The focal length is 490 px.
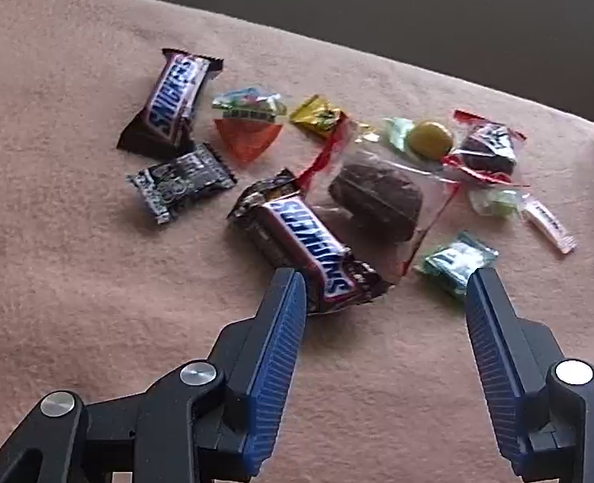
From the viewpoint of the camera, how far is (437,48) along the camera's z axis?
0.793 meters

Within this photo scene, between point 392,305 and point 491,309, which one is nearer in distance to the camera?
point 491,309

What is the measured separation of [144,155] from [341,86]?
15.0cm

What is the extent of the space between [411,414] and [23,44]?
310mm

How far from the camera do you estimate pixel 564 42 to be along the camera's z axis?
29.89 inches

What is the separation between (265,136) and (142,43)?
12.3 centimetres

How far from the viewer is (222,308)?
203 mm

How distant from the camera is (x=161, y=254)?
8.32 inches

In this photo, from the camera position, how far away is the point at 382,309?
0.222 m

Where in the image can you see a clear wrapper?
[380, 195]

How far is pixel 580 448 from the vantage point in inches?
2.35

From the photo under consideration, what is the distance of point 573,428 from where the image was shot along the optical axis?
0.221ft

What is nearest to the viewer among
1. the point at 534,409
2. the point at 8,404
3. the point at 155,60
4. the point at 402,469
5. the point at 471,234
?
the point at 534,409

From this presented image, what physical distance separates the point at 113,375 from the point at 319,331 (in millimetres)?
88

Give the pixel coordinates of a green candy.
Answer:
[460,263]

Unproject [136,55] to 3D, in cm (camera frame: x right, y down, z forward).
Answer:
(-10.9, -11.5, 28.9)

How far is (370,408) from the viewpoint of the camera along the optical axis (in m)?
0.188

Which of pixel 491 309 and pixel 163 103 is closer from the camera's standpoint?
pixel 491 309

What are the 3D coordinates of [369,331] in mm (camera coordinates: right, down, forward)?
(31, 40, 213)
